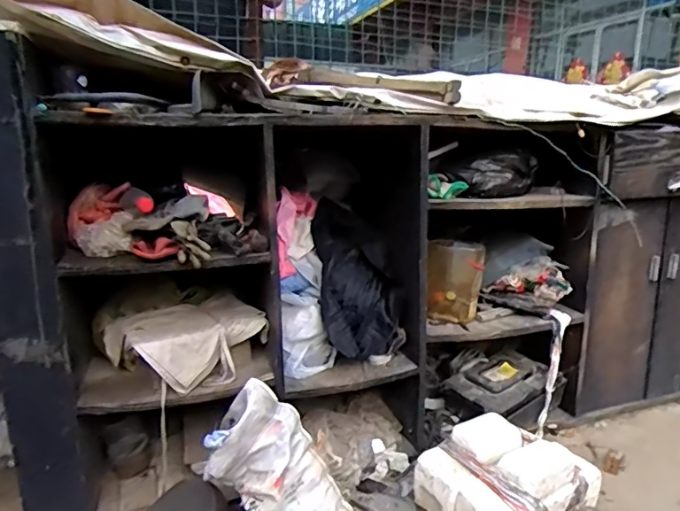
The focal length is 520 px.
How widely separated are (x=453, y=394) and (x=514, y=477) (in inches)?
16.17

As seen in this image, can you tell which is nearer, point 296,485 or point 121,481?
point 296,485

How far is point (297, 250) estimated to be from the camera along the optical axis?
1.351 metres

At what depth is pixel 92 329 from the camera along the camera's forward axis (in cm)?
121.8

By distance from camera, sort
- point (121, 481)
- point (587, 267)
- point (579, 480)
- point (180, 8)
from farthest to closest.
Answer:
point (180, 8) > point (587, 267) > point (121, 481) > point (579, 480)

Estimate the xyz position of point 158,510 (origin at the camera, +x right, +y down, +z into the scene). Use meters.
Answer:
(-0.355, 0.500, 1.025)

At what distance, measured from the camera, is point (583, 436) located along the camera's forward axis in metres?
1.403

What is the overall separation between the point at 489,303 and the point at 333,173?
54.9cm

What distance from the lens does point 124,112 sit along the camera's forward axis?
1.017m

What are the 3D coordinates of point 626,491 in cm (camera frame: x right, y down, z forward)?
(67.5, 55.6, 117.9)

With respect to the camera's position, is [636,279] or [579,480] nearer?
[579,480]

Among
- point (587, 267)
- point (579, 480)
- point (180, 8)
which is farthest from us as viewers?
point (180, 8)

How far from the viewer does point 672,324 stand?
1435mm

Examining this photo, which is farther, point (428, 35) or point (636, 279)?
point (428, 35)

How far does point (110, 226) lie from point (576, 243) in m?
1.112

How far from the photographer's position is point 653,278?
1.392m

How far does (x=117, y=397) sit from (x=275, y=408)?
34.4 cm

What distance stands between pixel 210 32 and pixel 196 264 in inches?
34.24

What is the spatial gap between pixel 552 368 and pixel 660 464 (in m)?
0.347

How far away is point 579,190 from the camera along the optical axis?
4.498 ft

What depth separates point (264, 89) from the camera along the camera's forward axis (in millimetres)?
1063

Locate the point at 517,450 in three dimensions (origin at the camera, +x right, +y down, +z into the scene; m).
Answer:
(0.368, 0.404, 1.051)

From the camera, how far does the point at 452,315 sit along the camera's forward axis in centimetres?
134.4
